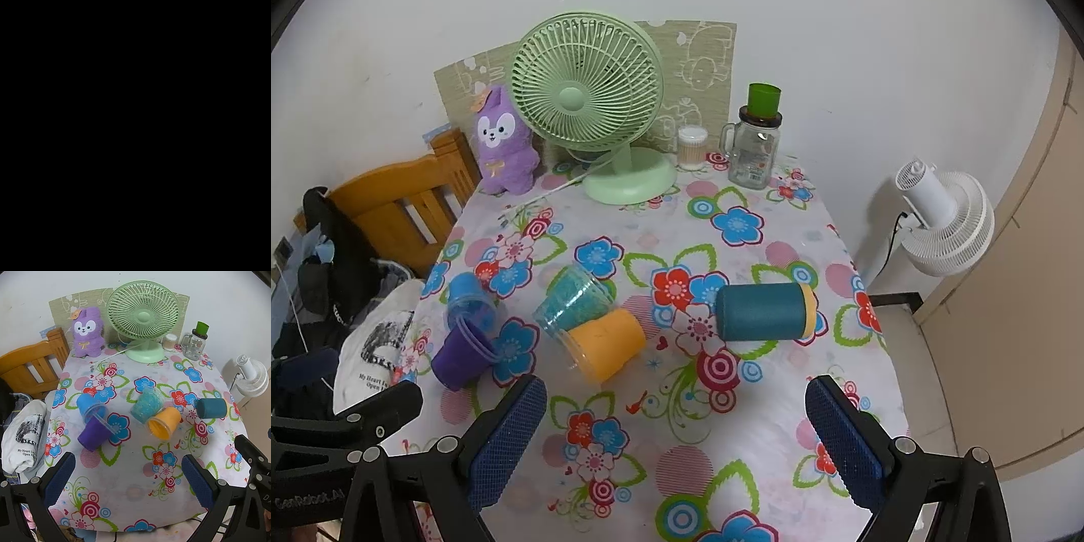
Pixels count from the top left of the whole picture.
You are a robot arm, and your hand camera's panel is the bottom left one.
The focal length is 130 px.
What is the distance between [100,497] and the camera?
0.808 ft

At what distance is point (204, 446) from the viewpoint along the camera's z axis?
1.074 ft

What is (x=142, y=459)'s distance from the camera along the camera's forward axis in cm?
30.5

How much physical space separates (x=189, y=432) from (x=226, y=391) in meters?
0.298

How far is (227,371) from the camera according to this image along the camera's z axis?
0.788m

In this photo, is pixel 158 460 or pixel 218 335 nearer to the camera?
pixel 158 460

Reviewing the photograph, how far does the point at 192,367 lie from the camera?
0.507 metres

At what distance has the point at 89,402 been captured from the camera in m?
0.309

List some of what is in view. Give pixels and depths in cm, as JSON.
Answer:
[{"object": "glittery teal cup", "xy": [147, 403], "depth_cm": 32.1}, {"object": "desk", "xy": [168, 496], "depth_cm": 25.5}, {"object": "orange cup", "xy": [165, 422], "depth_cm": 28.4}]

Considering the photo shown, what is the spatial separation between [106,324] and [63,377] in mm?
297

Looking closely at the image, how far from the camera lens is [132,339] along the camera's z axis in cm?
55.9

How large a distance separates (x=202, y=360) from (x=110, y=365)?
43.9 centimetres

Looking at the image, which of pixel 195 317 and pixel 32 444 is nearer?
pixel 32 444

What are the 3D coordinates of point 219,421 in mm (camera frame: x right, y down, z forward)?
(294, 46, 373)

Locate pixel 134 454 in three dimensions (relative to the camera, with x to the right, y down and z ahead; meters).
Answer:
(-0.001, 0.122, 0.312)

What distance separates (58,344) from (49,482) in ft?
1.955

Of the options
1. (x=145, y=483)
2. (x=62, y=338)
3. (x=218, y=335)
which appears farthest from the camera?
(x=218, y=335)

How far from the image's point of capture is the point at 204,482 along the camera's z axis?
67mm
